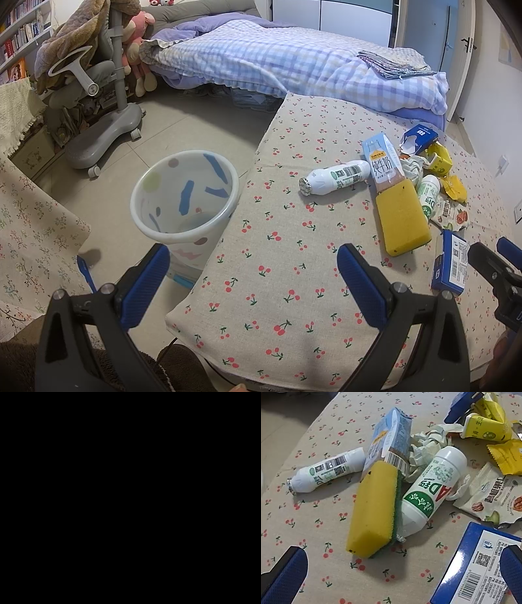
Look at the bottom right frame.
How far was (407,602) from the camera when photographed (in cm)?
20.4

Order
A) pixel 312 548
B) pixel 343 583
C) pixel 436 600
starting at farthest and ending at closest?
1. pixel 312 548
2. pixel 343 583
3. pixel 436 600

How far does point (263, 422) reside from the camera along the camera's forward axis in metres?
1.207

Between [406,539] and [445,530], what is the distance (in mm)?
44

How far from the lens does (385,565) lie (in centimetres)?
23.2

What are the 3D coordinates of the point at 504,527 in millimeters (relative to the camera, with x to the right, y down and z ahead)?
(123, 34, 229)

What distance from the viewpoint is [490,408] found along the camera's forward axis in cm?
25.8

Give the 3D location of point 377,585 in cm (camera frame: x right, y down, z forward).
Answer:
(-1.5, 8.8, 22.0)

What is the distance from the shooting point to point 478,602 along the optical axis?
0.168 meters

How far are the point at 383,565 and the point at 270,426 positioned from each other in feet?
4.056

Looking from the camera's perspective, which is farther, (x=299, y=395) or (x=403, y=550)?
(x=299, y=395)

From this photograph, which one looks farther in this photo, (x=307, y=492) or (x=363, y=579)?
(x=307, y=492)

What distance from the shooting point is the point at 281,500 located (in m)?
0.319

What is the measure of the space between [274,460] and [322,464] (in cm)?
78.0

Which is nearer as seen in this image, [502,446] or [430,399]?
[502,446]

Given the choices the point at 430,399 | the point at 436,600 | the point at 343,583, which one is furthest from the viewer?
the point at 430,399

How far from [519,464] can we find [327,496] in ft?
0.821

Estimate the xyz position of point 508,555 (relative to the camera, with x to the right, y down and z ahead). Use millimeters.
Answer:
(56, 29, 100)

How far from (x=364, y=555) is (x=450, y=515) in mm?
105

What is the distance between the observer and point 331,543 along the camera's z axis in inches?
10.18

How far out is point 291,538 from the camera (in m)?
0.273

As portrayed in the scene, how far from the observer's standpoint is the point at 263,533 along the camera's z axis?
0.944ft

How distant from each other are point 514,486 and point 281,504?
0.314 m
